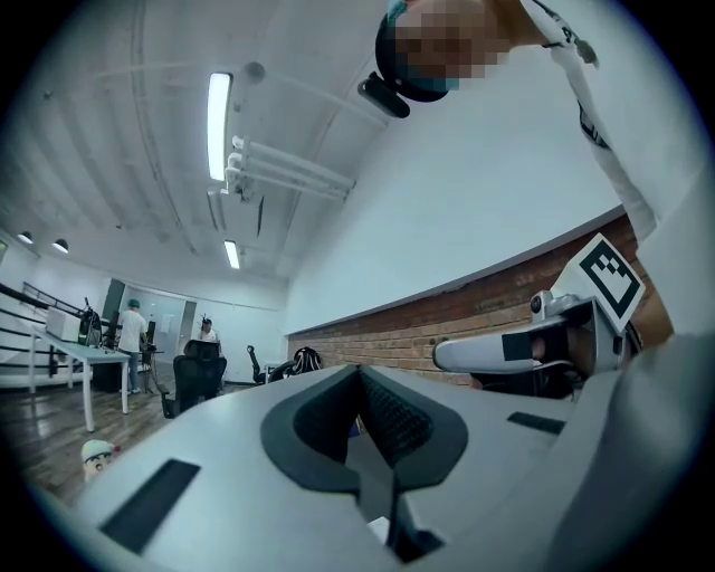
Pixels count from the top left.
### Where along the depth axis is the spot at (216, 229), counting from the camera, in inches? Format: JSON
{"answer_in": 123.9}

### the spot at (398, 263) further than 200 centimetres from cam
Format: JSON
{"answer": false}

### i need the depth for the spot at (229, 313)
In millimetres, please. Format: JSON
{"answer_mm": 3939}

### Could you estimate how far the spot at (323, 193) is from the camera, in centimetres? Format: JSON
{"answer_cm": 176.1}

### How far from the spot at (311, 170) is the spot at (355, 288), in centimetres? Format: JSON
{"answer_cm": 126.1}

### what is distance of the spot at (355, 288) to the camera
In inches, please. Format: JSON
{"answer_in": 55.1}

